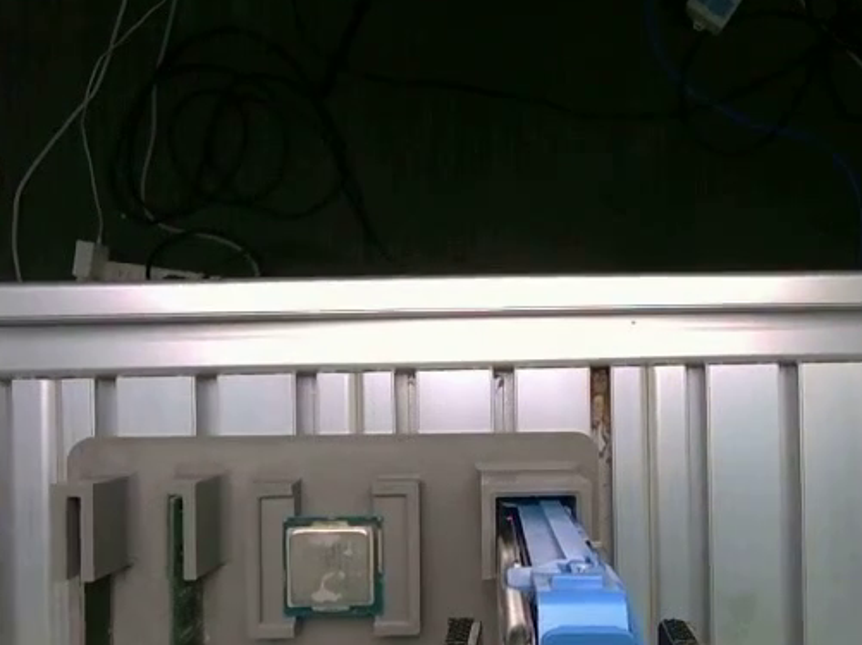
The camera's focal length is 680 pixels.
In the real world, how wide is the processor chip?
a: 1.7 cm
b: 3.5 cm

b: 3.5 cm

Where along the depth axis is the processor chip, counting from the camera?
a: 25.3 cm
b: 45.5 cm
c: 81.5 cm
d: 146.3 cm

a: 25.3 cm

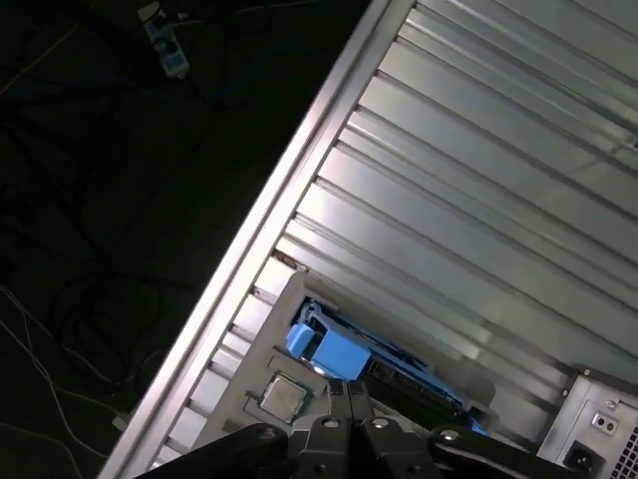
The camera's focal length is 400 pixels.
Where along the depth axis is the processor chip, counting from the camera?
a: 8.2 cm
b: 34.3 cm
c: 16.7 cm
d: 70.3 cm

b: 34.3 cm

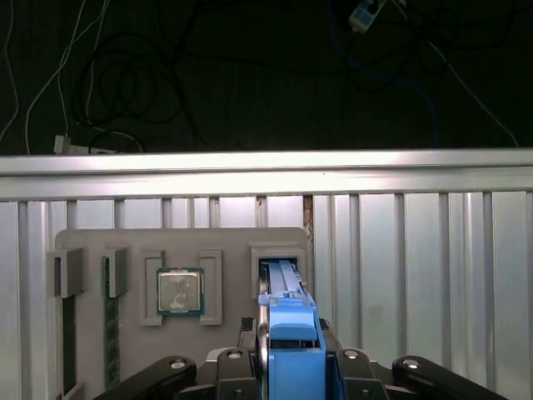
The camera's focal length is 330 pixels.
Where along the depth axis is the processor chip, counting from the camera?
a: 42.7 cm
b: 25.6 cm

b: 25.6 cm

